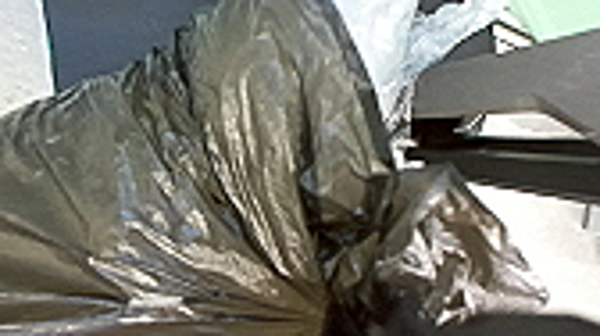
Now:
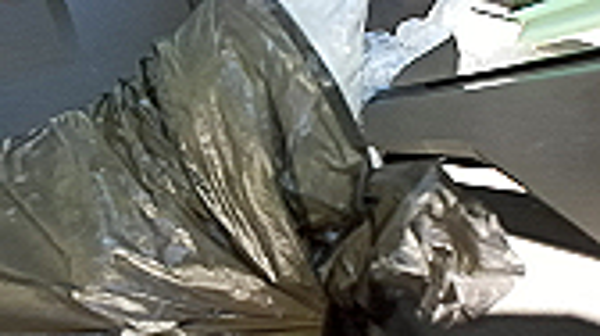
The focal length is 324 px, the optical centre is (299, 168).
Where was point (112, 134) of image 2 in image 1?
[139, 104]
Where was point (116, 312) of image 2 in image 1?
[127, 282]
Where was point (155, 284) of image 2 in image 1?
[166, 260]
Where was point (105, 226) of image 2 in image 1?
[124, 198]
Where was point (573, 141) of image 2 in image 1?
out of view
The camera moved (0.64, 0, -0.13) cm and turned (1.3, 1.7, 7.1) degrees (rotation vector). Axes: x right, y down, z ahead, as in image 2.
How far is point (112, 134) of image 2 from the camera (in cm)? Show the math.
Same point in image 1: (139, 104)
Lens distortion: small
Without the rotation = (139, 104) rotated by (-1.3, -1.7, -7.1) degrees = (121, 132)
Disparity in x = 121 - 112 = 9 px, too small to triangulate
Depth ≈ 13.0 cm
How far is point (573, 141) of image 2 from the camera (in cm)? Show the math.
Same point in image 1: out of view, so can't triangulate
Depth ≈ 13.6 cm
